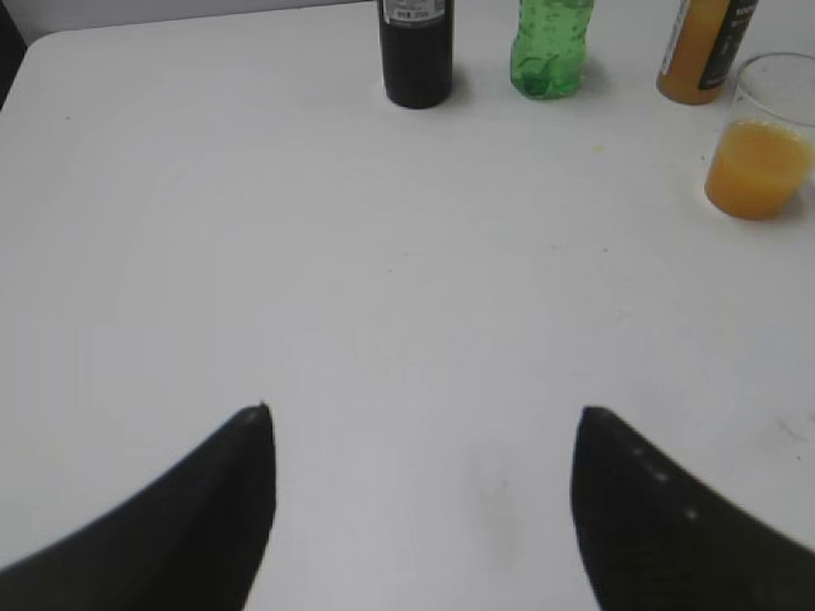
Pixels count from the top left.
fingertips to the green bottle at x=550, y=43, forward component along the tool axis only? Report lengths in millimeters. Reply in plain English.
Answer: In the gripper's forward direction, the gap from the tips to the green bottle at x=550, y=43 measures 426 mm.
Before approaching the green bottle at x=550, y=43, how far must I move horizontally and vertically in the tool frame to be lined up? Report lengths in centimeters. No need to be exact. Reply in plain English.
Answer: To center the green bottle at x=550, y=43 on the tool axis, the gripper moves 11 cm to the right and 7 cm up.
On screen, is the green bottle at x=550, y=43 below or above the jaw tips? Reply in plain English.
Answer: In the photo, the green bottle at x=550, y=43 is above the jaw tips.
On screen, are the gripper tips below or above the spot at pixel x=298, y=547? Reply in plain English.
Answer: The gripper tips appear above the spot at pixel x=298, y=547 in the photo.
